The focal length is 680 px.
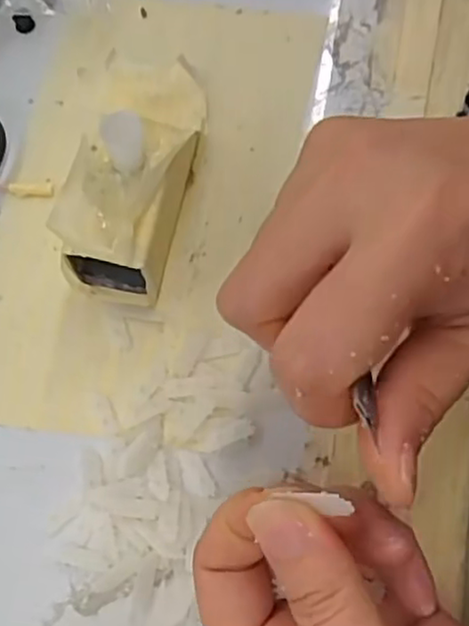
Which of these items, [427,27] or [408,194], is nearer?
[408,194]

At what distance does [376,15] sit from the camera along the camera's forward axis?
31.1 centimetres

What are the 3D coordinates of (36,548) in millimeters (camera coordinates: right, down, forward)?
(-70, 84, 229)

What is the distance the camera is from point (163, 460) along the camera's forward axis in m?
0.237

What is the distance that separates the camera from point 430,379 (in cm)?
16.6

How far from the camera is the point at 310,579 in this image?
155mm

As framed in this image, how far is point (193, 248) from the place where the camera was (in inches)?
10.70

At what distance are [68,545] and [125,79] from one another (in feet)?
0.555

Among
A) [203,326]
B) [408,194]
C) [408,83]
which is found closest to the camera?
[408,194]

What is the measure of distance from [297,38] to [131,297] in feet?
0.439

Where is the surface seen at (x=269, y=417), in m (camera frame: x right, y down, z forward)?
(0.012, 0.038, 0.243)

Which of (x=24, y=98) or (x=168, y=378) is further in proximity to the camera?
(x=24, y=98)

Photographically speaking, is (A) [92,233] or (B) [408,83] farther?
(B) [408,83]

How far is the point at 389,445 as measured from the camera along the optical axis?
0.153 metres

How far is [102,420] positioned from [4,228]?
0.091m

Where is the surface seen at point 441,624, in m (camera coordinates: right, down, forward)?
(0.061, 0.092, 0.191)

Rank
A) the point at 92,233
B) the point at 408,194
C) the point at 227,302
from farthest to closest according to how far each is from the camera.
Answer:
the point at 92,233 > the point at 227,302 > the point at 408,194

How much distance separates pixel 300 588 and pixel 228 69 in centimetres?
22.2

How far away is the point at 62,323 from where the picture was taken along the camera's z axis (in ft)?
0.855

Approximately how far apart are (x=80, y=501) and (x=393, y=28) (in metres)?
0.233

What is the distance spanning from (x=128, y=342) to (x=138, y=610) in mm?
97

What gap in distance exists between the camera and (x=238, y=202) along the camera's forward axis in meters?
0.280

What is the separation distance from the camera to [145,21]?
0.313 metres
